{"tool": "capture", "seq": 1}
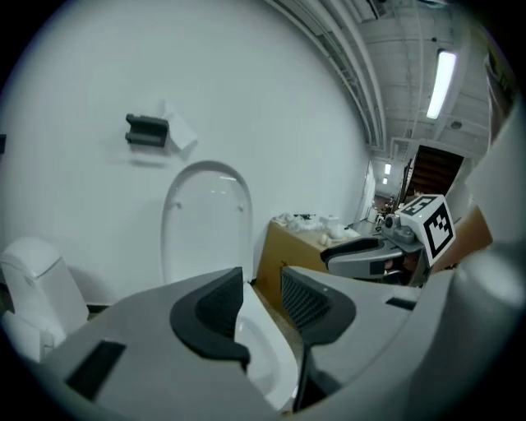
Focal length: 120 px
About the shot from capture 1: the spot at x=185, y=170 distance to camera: 387mm.
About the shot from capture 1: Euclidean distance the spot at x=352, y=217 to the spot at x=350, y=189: 1270mm.
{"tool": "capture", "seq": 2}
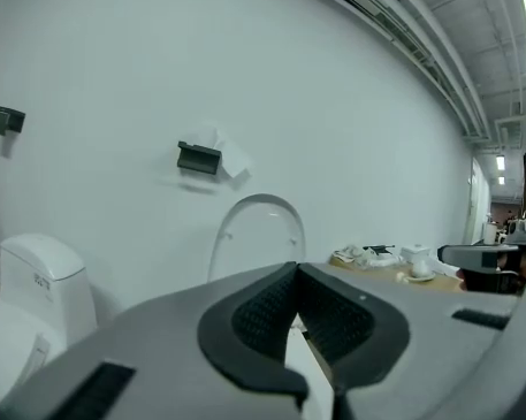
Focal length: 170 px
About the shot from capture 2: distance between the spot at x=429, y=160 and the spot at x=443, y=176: 524mm.
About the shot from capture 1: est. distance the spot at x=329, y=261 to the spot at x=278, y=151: 855mm.
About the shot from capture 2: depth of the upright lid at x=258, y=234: 694mm.
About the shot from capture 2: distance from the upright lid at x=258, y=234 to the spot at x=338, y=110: 891mm.
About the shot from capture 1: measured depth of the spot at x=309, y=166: 1130mm.
